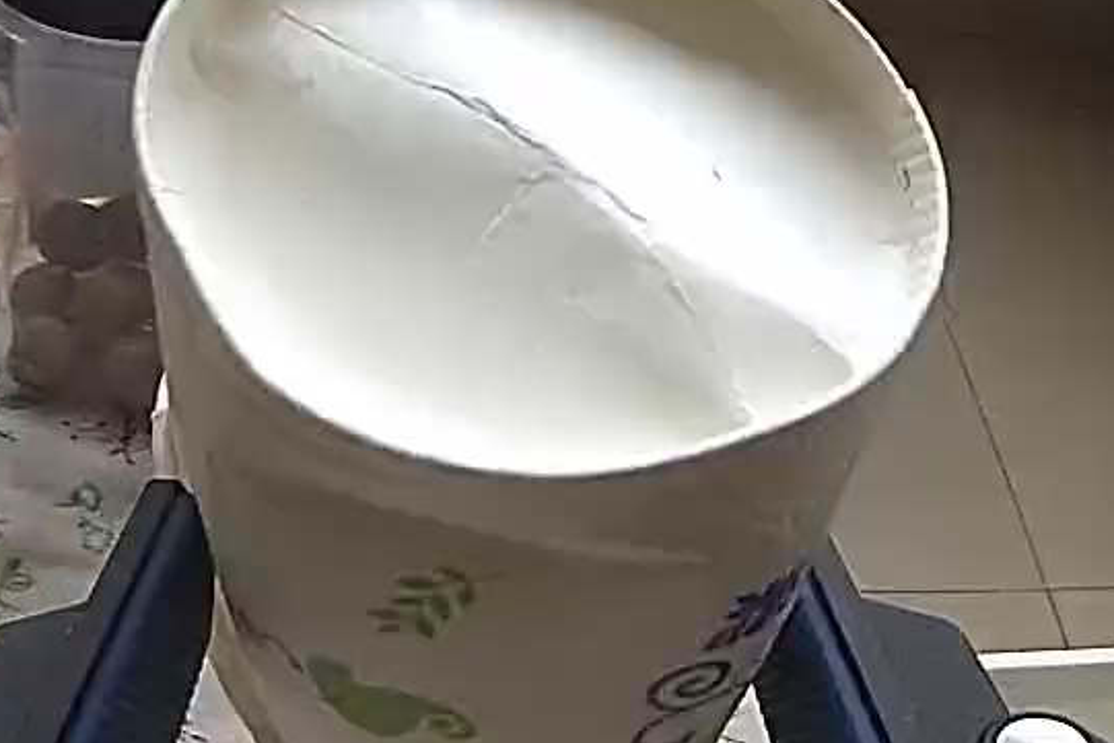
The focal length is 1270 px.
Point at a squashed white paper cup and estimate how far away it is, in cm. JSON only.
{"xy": [538, 206], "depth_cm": 7.8}
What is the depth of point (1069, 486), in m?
0.784
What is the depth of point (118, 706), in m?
0.082
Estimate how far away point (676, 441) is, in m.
0.070
